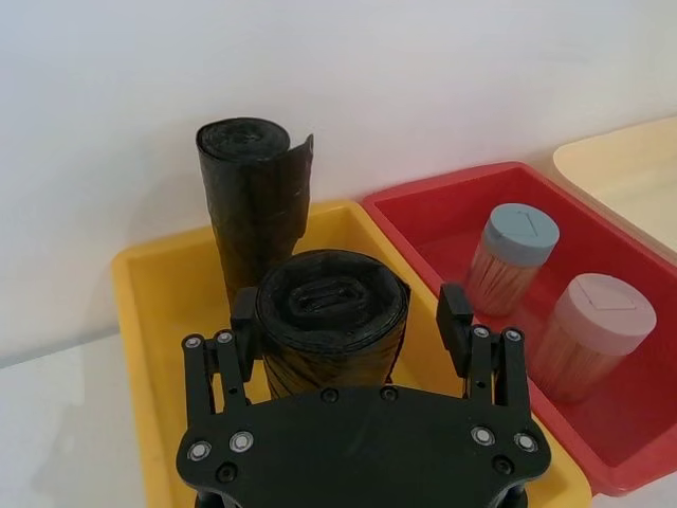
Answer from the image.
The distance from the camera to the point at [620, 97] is 0.447 m.
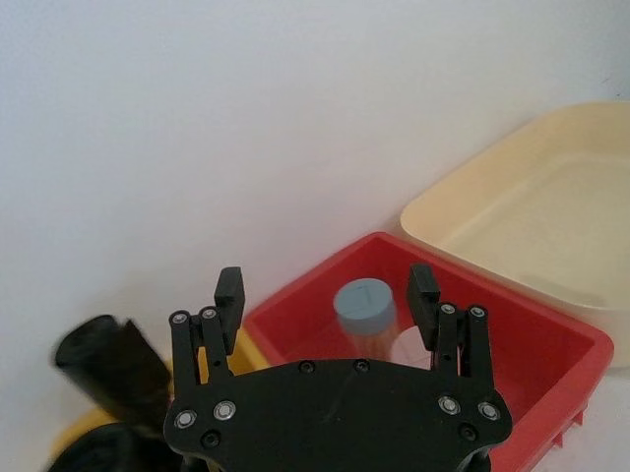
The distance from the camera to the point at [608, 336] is 0.254 m.
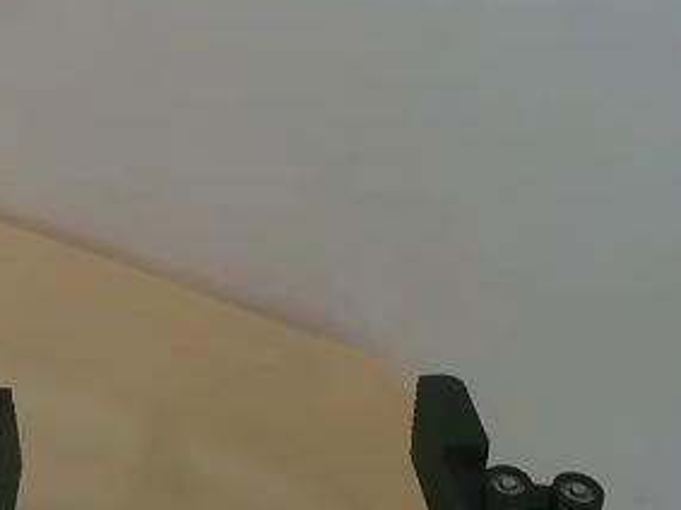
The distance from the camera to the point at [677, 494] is 0.407 m.
